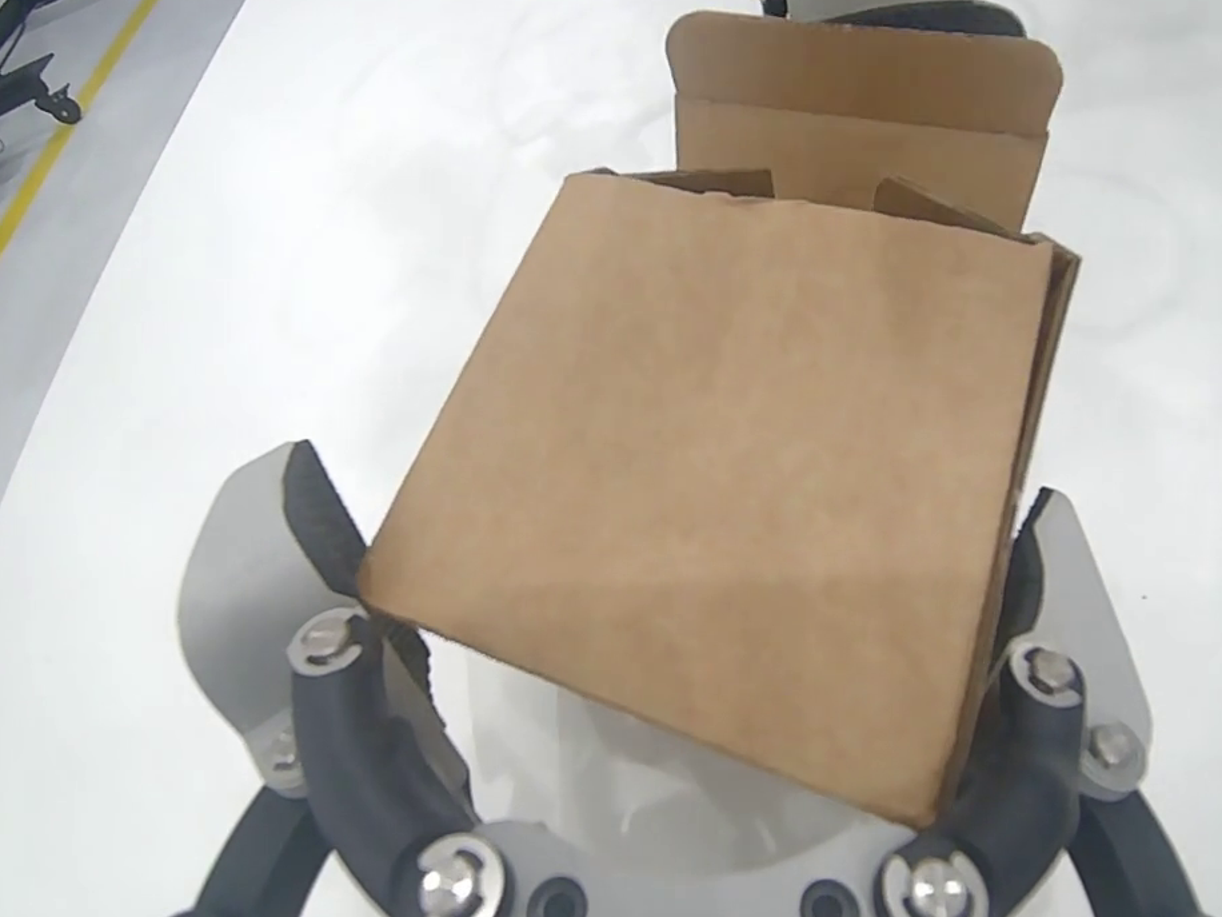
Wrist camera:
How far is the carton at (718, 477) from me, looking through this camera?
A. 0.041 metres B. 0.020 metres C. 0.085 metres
C.

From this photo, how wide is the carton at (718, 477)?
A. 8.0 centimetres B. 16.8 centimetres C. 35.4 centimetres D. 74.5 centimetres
A.

